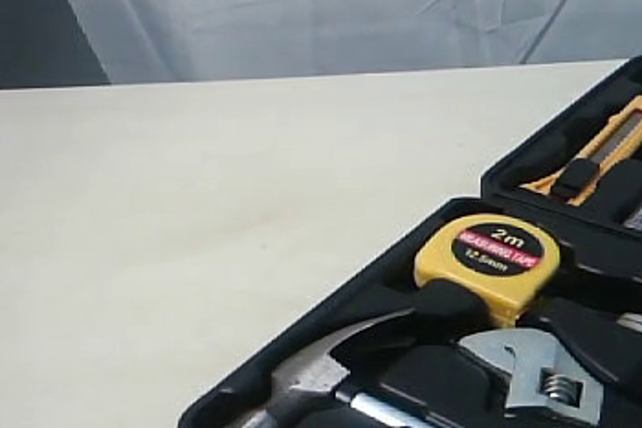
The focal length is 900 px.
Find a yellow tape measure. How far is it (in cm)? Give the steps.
Position in the image: (499, 256)
Edges: (435, 234), (540, 288)
Size in the image = √((540 - 435)² + (288 - 234)²) = 118 px
Physical size ≈ 5.7 cm
Depth = focal length × physical size / size in the image = 900 × 5.7 / 118 = 43.5 cm
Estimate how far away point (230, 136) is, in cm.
62.9
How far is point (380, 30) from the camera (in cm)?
87.8
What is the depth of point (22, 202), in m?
0.560
